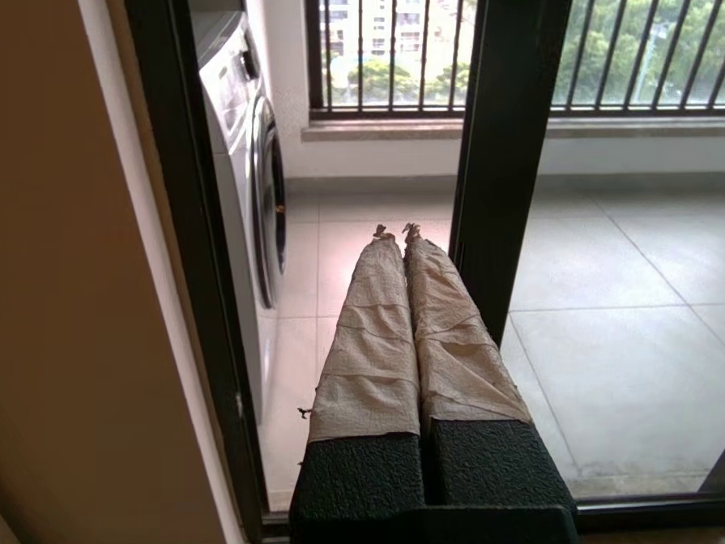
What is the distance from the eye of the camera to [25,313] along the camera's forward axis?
0.65 metres

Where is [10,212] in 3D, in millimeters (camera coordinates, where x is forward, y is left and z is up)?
(555, 377, 64)

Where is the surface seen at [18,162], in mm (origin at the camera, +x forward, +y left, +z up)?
(518, 343, 109)

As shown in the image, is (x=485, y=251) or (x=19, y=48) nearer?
(x=19, y=48)

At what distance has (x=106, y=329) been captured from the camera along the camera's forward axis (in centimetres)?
66.1

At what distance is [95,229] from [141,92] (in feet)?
0.51

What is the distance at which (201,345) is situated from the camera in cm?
81.1

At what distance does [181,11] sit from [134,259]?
0.27m

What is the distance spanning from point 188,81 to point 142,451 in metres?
0.58

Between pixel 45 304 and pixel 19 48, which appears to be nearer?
pixel 19 48

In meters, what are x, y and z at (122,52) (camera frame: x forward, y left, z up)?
(0.530, 0.242, 0.222)

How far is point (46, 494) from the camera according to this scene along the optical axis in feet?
3.04

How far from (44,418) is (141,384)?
7.81 inches

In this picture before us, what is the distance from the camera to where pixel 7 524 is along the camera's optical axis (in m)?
0.97

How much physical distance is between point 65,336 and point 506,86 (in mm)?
613

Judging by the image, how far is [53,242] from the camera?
22.75 inches

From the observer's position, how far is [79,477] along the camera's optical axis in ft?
2.91

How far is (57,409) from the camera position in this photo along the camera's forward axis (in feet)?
2.52

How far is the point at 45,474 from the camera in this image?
88.5 centimetres

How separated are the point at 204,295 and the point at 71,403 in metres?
0.26
